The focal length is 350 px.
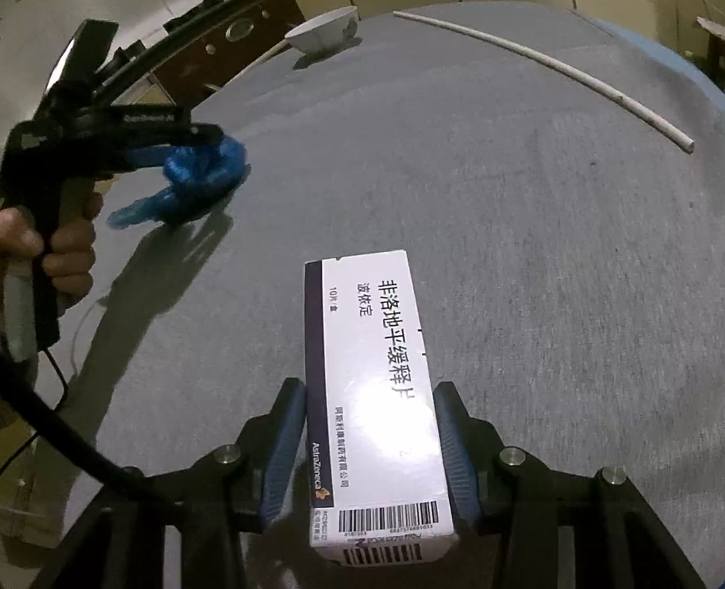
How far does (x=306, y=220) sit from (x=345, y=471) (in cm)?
15.7

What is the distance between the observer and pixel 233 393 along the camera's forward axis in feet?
0.540

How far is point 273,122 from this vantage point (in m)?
0.339

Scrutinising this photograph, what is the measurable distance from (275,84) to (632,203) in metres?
0.478

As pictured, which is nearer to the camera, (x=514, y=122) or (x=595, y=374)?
(x=595, y=374)

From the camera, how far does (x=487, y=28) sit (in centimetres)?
32.0

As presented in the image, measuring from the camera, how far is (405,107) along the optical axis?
0.256m

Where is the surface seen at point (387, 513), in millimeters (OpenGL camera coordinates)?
(8, -66, -91)

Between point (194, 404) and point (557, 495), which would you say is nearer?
point (557, 495)

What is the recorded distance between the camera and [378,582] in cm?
9.5

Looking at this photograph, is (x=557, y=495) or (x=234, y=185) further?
(x=234, y=185)

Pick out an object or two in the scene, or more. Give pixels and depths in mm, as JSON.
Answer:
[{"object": "white medicine box", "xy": [371, 385], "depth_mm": 117}, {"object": "bag", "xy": [198, 172], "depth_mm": 254}]

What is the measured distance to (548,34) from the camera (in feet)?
0.883

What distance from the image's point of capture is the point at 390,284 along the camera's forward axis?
0.141 meters

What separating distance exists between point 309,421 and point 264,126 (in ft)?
1.102

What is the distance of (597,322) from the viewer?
0.117m

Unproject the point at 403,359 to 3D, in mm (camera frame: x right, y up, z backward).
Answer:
(14, -23, -121)

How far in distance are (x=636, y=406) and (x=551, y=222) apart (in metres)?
0.094
